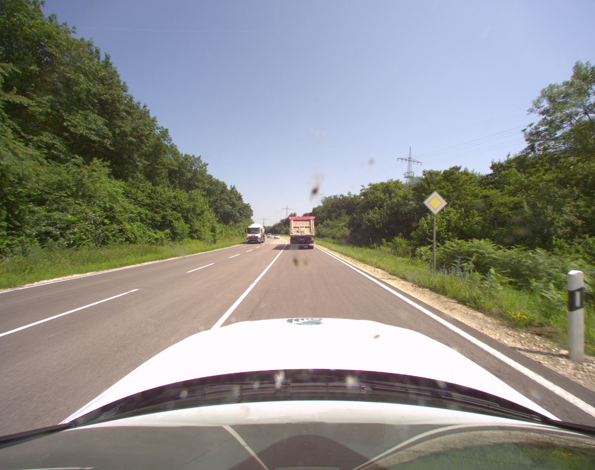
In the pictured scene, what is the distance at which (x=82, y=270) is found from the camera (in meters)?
10.2

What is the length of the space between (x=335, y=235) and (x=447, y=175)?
21987 millimetres

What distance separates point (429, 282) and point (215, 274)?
7563mm

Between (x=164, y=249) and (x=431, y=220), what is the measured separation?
71.3ft

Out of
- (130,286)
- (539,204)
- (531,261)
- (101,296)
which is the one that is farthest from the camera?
(539,204)

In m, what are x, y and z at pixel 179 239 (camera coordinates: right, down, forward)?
(-13.95, 0.64, 25.35)

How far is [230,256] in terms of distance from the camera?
16.4 meters

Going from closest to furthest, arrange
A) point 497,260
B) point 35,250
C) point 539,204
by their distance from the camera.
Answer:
point 497,260, point 539,204, point 35,250

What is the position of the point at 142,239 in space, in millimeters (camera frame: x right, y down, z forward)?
(-14129, 500, 19770)

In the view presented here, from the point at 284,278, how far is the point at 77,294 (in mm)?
5670

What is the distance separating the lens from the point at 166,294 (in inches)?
232

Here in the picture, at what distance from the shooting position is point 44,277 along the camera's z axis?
28.2ft

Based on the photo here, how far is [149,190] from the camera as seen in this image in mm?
23443

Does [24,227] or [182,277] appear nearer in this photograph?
[182,277]

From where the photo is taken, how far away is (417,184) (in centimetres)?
2203

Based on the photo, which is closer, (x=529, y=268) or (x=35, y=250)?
(x=529, y=268)

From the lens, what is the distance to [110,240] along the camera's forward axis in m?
16.7

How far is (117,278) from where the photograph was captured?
835cm

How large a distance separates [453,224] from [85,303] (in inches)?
679

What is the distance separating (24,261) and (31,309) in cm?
812

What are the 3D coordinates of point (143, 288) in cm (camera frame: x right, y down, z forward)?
(-460, 158, 647)

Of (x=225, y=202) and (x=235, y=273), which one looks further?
(x=225, y=202)

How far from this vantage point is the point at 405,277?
7894mm
